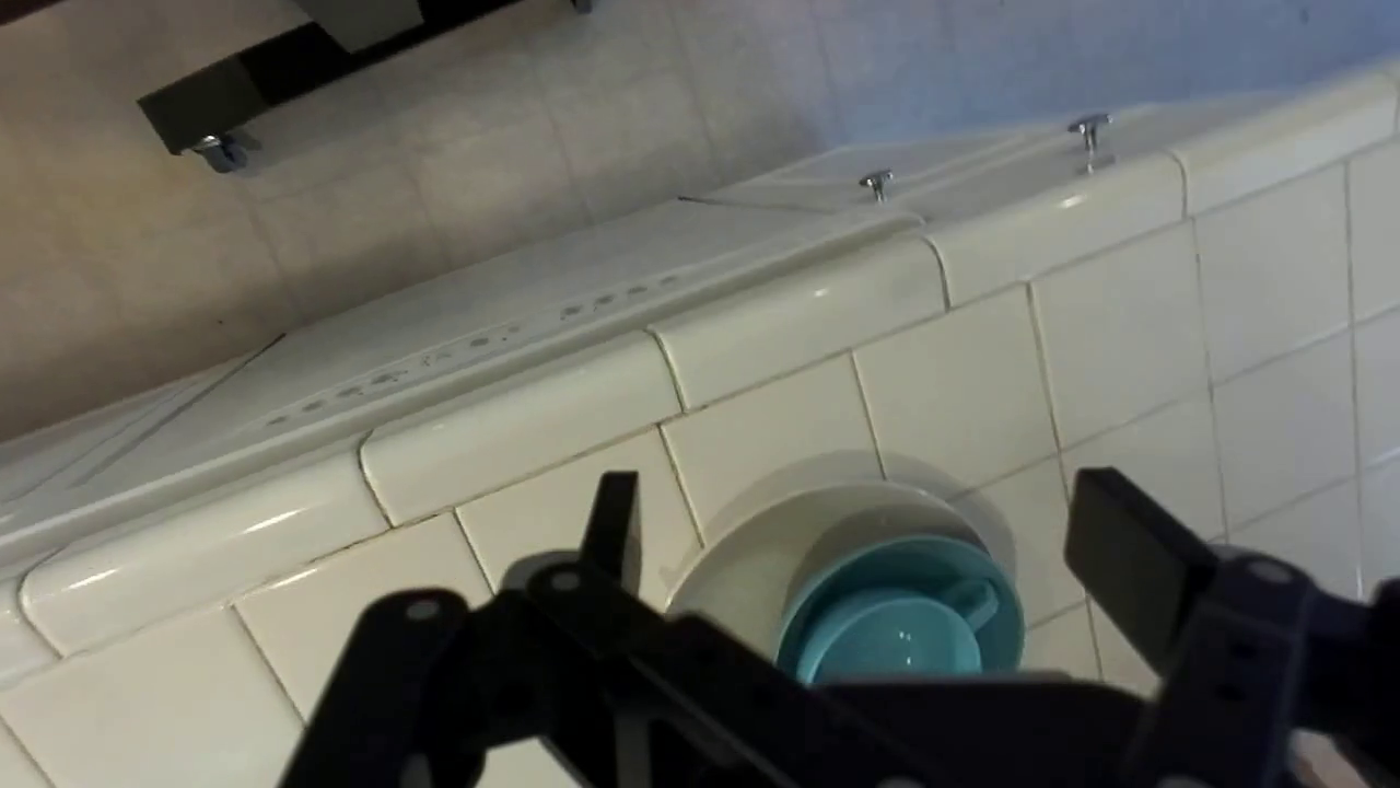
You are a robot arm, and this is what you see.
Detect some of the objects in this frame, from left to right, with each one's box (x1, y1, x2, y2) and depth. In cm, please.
white plate: [667, 482, 984, 659], 43.8 cm
teal bowl: [775, 535, 1025, 683], 41.6 cm
teal cup: [777, 536, 1024, 684], 43.0 cm

